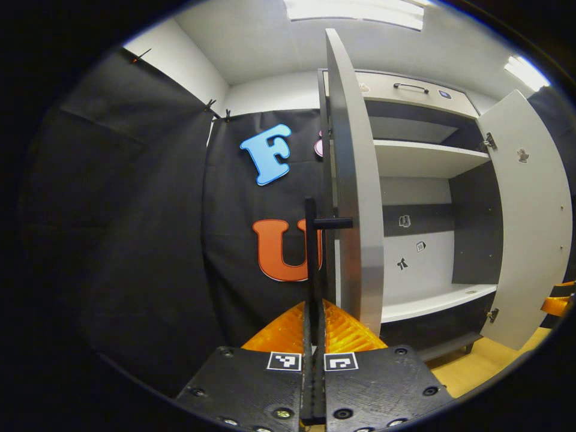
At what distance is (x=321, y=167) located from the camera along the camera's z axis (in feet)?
2.501

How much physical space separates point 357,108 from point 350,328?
0.591 ft

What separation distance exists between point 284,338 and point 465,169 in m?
0.638

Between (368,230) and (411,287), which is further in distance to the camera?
(411,287)

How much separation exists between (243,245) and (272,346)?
67.7cm

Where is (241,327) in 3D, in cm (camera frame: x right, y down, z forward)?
(-21.6, 52.0, 65.9)

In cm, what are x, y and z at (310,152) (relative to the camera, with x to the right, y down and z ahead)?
(8.9, -31.3, 78.1)

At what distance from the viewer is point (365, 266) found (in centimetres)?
11.3

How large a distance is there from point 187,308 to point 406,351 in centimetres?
72.0

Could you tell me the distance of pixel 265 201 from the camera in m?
0.768

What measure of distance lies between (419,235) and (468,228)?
0.606ft

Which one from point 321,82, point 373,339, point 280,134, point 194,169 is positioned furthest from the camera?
point 280,134

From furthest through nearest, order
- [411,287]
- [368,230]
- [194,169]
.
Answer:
[194,169], [411,287], [368,230]

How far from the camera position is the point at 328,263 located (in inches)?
10.78

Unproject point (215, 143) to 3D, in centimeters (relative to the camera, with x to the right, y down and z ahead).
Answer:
(-36.7, -39.5, 83.5)

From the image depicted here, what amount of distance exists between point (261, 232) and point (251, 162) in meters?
0.353

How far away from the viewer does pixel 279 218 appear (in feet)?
2.447

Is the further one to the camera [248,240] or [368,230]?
[248,240]

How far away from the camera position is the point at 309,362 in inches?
2.42

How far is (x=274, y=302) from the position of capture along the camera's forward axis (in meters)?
0.678

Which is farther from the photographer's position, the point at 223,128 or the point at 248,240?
the point at 223,128

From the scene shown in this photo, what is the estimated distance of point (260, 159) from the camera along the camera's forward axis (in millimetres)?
804

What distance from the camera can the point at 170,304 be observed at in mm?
487
